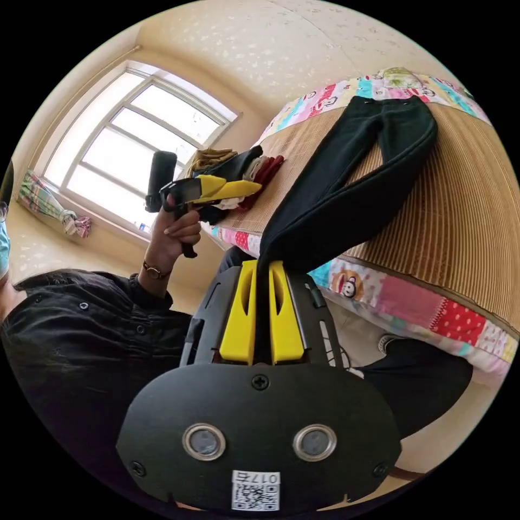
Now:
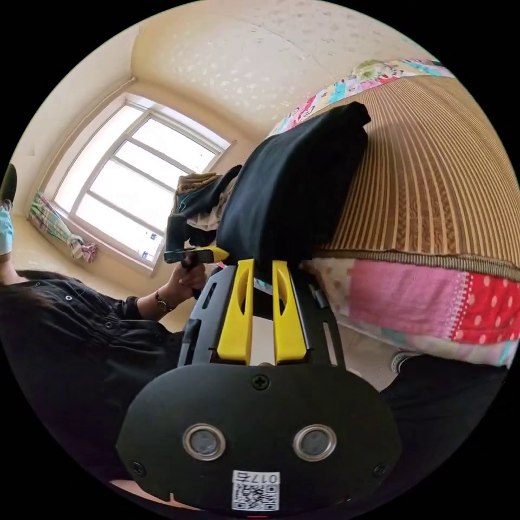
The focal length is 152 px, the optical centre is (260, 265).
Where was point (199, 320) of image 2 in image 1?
on the gripper
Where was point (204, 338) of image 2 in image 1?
on the gripper
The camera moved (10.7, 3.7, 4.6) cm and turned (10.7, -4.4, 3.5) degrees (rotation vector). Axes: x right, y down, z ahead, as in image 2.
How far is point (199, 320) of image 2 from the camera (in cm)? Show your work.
Same point in image 1: it moves with the camera, so can't triangulate
Depth by eye ~ 7.4 cm
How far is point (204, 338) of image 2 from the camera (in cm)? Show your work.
Same point in image 1: it moves with the camera, so can't triangulate
Depth by eye ~ 6.5 cm
